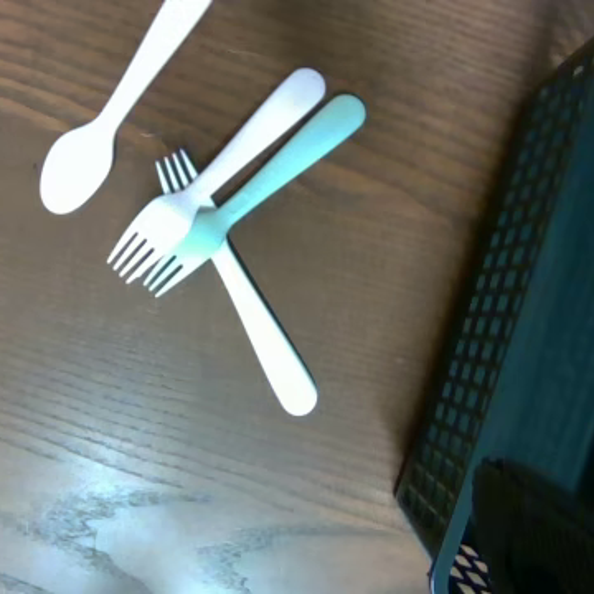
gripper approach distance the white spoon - 9 in
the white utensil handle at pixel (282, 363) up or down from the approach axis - down
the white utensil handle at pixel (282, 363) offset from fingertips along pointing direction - 7 in
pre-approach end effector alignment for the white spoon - 3 in to the left, 0 in up
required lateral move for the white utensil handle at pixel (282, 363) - right
